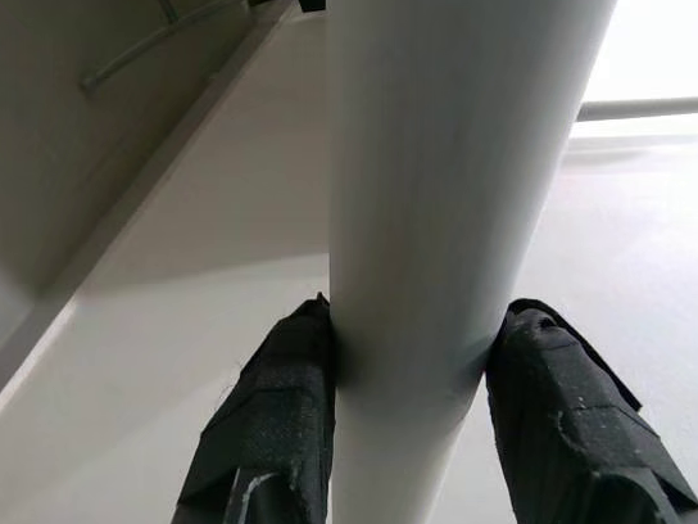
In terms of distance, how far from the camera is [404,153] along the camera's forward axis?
0.204ft

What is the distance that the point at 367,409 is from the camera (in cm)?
9.5

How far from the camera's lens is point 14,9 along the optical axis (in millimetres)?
849

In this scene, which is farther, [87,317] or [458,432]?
[87,317]

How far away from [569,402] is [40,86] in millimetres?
1054

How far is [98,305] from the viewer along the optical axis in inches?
36.28

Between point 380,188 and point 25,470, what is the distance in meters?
0.912

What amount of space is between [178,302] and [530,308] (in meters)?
0.845

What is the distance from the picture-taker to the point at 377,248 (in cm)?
7.2

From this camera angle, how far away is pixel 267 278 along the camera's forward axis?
2.794ft

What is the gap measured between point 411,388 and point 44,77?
1.035 m

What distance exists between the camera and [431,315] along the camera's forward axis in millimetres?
76

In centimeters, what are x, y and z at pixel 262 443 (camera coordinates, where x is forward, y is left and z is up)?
(6.3, 1.0, -2.2)

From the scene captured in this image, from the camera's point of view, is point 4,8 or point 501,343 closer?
point 501,343

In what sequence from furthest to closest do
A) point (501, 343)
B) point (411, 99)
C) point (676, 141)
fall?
point (676, 141), point (501, 343), point (411, 99)

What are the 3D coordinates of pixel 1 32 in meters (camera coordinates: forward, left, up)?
(0.832, 0.550, 0.363)

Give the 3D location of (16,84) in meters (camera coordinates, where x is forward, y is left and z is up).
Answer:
(0.859, 0.545, 0.291)

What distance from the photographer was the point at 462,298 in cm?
7.4

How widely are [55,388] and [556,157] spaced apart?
93.7 cm

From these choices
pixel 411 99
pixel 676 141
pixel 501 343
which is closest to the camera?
pixel 411 99

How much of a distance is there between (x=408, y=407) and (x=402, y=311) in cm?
2.4

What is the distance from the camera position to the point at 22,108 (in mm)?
873

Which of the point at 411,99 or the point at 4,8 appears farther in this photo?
the point at 4,8
